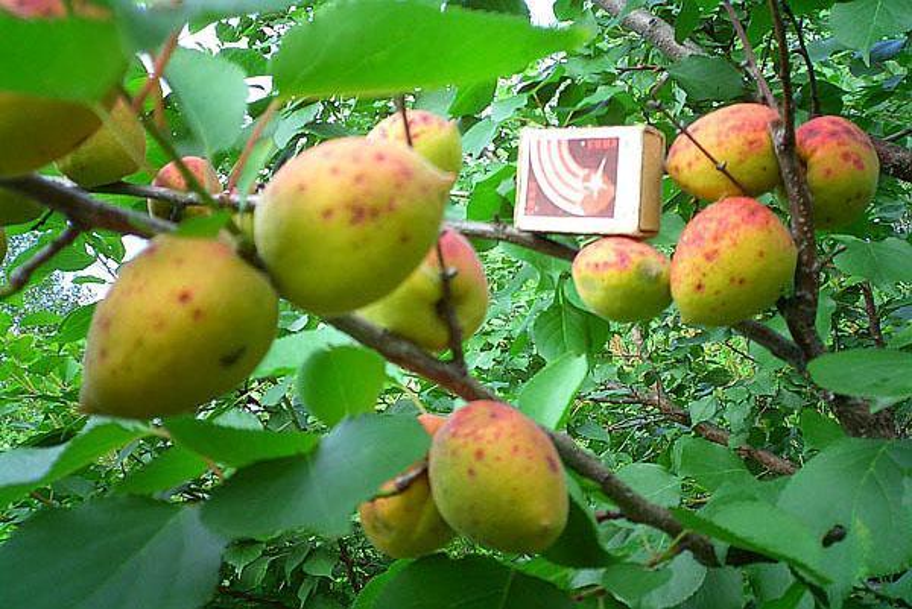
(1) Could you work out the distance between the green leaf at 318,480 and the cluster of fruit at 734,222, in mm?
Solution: That's roughly 185 mm.
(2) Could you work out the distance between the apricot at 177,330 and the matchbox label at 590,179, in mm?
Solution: That's roughly 217 mm.
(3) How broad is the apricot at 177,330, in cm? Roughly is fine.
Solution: My estimate is 4 cm.
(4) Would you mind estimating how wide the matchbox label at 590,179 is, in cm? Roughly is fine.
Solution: Maybe 5 cm.
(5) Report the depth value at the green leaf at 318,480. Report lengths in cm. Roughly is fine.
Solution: I'd say 35 cm.
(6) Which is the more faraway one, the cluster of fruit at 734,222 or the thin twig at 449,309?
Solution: The cluster of fruit is the more distant one.
